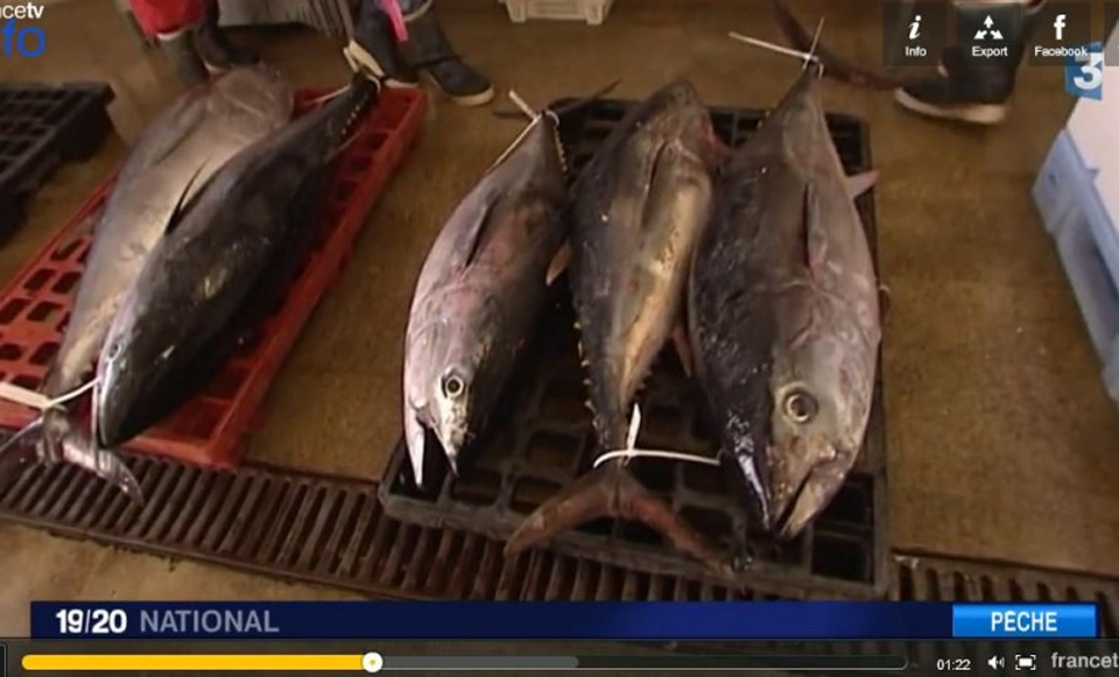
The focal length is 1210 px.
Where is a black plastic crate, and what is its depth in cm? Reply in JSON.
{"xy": [669, 422], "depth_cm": 215.1}
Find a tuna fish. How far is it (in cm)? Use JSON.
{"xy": [632, 294], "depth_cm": 206.1}
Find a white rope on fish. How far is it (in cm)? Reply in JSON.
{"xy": [649, 452], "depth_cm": 196.5}
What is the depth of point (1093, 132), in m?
2.33
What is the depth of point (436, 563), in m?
2.12
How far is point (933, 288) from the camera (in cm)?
242.6
